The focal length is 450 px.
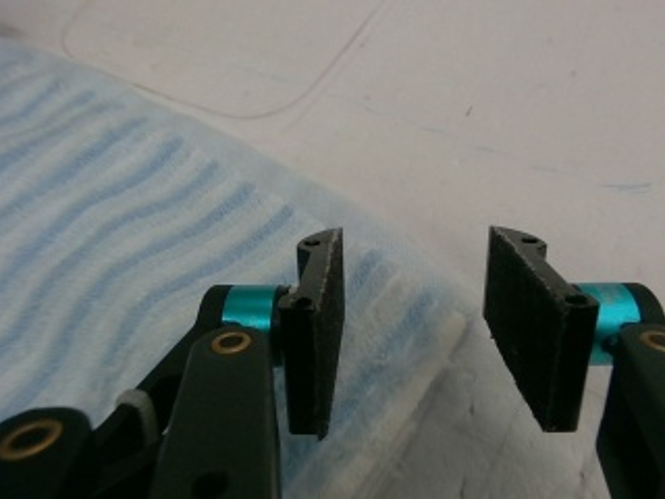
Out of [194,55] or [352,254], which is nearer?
[352,254]

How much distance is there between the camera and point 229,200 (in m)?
0.159

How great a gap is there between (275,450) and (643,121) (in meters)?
0.153

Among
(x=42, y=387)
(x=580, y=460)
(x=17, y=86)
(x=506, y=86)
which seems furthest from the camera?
(x=17, y=86)

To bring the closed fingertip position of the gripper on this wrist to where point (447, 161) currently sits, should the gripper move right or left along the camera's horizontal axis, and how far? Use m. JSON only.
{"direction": "right", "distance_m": 0.020}

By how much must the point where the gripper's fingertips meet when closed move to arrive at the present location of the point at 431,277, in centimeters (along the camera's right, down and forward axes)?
(1.1, 0.2, 2.0)

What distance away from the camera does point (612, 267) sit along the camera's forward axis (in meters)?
0.121

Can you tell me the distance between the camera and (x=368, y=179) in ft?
0.497

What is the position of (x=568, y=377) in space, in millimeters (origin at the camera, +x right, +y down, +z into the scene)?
(38, 20, 69)

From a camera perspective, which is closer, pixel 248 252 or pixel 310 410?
pixel 310 410

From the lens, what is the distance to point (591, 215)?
0.129 meters

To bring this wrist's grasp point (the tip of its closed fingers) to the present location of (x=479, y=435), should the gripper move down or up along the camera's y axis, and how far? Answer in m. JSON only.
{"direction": "down", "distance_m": 0.040}

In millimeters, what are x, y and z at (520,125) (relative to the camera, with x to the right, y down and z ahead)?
(64, -42, 148)

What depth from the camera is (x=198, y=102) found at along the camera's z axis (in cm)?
18.6

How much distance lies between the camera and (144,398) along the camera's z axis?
67 millimetres

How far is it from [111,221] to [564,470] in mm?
160

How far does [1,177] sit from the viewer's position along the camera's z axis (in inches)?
7.30

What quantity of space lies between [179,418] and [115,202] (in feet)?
0.440

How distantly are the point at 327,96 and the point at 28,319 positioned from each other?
0.416ft

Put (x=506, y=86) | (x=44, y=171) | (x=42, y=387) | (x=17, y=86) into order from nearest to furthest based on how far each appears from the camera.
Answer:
(x=42, y=387)
(x=506, y=86)
(x=44, y=171)
(x=17, y=86)

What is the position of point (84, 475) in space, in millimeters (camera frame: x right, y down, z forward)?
(-28, 25, 53)

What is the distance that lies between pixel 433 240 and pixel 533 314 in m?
0.062

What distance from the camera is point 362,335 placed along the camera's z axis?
128mm

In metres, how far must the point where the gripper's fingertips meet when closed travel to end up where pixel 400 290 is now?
0.021

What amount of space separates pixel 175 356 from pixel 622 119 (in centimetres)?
15.1

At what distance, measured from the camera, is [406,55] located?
174 millimetres

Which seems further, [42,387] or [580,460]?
[42,387]
